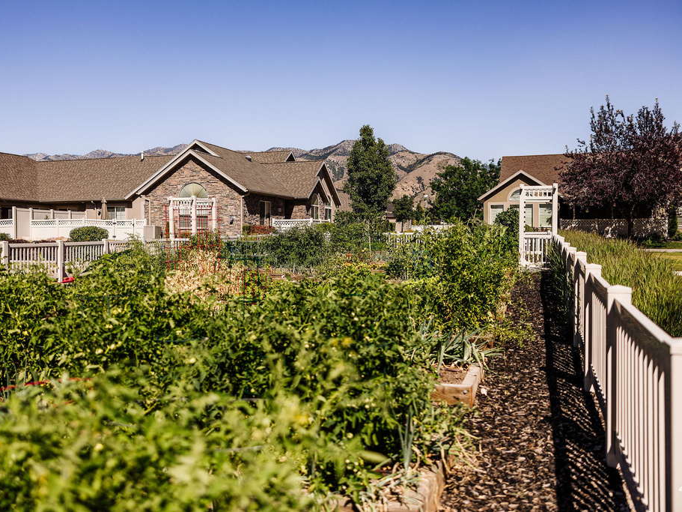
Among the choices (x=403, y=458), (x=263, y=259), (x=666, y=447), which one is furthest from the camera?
(x=263, y=259)

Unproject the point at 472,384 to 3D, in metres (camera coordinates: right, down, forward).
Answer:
(1.02, 0.99, 4.32)

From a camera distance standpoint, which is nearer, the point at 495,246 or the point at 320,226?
the point at 495,246

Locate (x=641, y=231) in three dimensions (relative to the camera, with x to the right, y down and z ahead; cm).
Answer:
(1641, -135, 3064)

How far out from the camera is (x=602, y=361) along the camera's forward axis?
399 cm

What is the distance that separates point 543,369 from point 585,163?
84.8 feet

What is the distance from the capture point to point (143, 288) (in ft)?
13.0

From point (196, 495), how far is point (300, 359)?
1.15 meters

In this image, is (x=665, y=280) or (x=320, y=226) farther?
(x=320, y=226)

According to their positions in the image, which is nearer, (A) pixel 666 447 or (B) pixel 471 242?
(A) pixel 666 447

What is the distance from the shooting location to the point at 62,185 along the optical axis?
1324 inches

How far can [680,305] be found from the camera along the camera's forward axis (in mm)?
4975

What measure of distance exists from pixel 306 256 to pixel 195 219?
15196 mm

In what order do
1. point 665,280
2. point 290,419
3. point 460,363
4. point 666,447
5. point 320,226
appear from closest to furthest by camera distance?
point 290,419 < point 666,447 < point 460,363 < point 665,280 < point 320,226

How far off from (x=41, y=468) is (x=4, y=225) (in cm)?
2956

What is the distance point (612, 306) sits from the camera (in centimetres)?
352

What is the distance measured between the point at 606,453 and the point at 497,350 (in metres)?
2.04

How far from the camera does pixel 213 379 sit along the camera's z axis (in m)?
2.73

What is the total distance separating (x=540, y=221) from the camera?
34411 millimetres

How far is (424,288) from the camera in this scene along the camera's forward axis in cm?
581

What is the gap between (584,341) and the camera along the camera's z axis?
5.11 metres

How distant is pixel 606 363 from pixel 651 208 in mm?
29450

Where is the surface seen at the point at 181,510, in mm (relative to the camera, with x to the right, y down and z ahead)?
(-362, 576, 1247)
